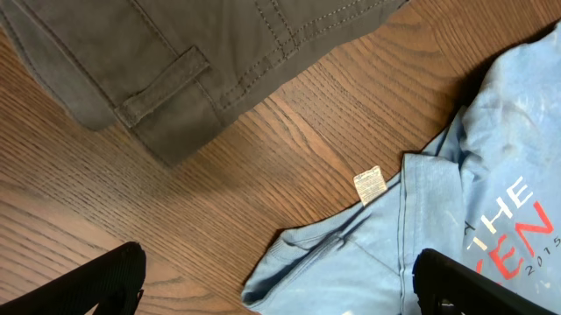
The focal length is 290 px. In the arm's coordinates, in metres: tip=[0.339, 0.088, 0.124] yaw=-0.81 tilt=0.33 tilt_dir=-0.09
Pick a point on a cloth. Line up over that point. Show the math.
Cloth: at (468, 205)
Where the gripper would land: (237, 161)
Error right in the image ≈ 0.228 m
Error up in the image ≈ -0.057 m
Image right, in the arm's axes = (cos(yaw), sin(yaw)) = (cos(-0.81), sin(-0.81)) = (0.689, -0.724)
Image up, in the arm's axes = (-sin(yaw), cos(yaw)) = (0.724, 0.689)
Move = error right × image right + error up × image up = 0.228 × (0.689, -0.724) + (-0.057) × (0.724, 0.689) = (0.116, -0.204) m
Target = tip + move = (0.339, 0.088) + (0.116, -0.204) = (0.455, -0.116) m
Length of the move = √(0.116² + (-0.204)²) = 0.235 m
Lined up before the move (within 0.02 m)? 0.235 ≥ 0.02, so no
